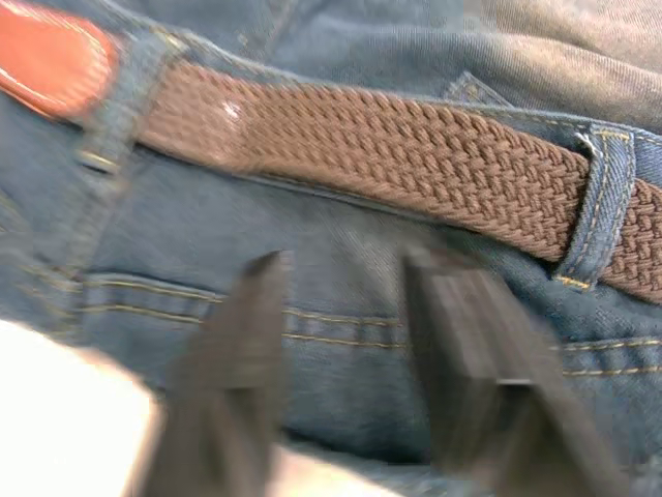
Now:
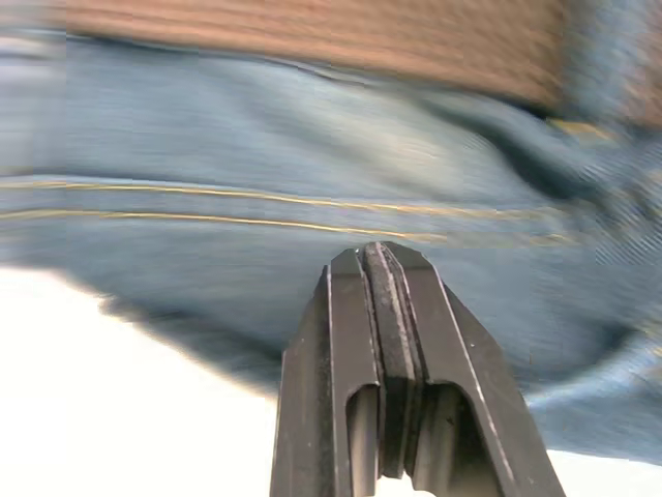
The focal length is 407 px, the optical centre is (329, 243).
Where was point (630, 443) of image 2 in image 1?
out of view
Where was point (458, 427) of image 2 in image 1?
on the gripper
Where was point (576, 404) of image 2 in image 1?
out of view
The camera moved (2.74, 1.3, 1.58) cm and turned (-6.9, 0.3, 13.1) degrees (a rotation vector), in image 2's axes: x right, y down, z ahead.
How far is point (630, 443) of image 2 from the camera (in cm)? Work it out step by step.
In image 1: out of view, so can't triangulate
Depth ≈ 9.1 cm
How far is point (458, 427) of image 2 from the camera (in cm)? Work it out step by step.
In image 1: it moves with the camera, so can't triangulate
Depth ≈ 5.6 cm
